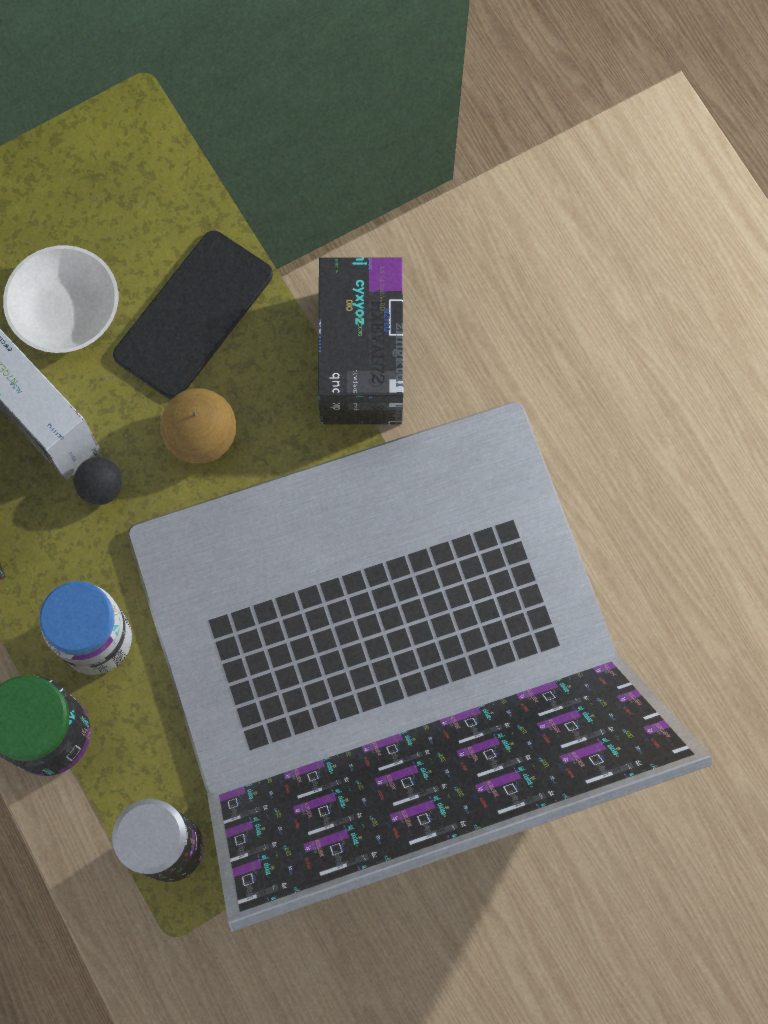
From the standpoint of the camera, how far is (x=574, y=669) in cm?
136.2

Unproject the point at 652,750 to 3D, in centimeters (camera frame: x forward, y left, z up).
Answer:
(119.1, -18.9, -16.8)

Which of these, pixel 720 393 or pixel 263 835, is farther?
pixel 720 393

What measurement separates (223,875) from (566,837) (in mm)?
295

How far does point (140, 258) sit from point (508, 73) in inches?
45.81

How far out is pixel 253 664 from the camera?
1.361 m

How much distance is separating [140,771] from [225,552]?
189 millimetres

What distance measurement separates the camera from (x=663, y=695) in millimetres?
1369

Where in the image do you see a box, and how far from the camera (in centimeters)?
(360,340), 136.7 centimeters

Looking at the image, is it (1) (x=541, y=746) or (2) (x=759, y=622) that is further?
(2) (x=759, y=622)

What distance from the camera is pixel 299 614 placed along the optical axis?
1372mm

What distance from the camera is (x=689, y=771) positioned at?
45.73 inches

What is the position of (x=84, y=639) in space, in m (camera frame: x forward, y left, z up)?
(1.283, 0.227, -0.097)

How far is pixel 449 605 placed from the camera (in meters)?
1.375

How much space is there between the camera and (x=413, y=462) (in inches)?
55.36

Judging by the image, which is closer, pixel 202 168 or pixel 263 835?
pixel 263 835

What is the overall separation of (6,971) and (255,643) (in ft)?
3.248

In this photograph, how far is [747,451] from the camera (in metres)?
1.423

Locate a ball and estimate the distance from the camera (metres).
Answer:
[98, 481], 1.373 metres
